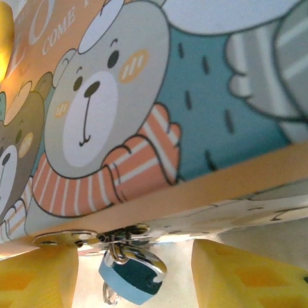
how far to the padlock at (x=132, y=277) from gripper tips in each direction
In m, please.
Left 0.001 meters; down 0.015 meters; forward 0.001 meters

